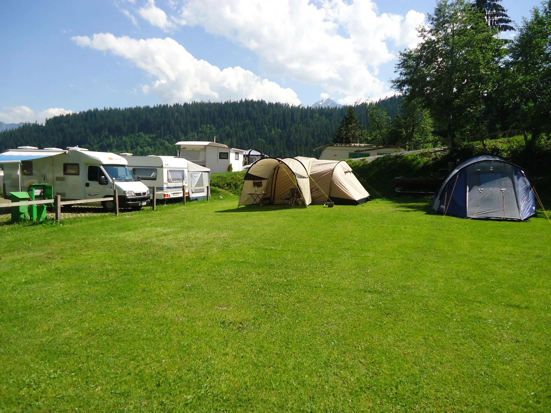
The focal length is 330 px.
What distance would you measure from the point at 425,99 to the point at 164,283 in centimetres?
2026

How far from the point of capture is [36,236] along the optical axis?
28.3ft

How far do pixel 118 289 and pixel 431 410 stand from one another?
14.3ft

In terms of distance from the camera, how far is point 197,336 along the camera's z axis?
378 cm

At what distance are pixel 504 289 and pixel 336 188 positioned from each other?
36.3 feet

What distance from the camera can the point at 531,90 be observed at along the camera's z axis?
652 inches

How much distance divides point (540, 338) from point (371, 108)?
48649 millimetres

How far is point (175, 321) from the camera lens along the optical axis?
4117 mm

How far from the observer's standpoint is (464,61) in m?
18.5

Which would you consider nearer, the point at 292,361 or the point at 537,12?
the point at 292,361

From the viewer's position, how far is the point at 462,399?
112 inches

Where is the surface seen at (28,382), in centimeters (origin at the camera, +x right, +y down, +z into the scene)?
(-219, 157, 297)

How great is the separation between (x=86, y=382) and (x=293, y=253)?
15.3 feet

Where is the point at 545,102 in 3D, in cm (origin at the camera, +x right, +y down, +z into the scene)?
(1200, -461, 1486)

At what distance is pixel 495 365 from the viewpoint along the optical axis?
3.29 metres

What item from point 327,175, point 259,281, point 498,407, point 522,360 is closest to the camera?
point 498,407

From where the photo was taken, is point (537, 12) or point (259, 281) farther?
point (537, 12)

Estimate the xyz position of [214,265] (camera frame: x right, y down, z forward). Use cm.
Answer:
(-115, 111, 631)

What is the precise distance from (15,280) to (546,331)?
7500 mm

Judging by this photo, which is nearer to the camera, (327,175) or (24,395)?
(24,395)

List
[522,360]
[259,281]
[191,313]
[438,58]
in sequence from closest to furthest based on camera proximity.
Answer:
[522,360] → [191,313] → [259,281] → [438,58]

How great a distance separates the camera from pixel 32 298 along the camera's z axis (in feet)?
15.4

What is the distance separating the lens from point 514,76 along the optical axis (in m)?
16.8
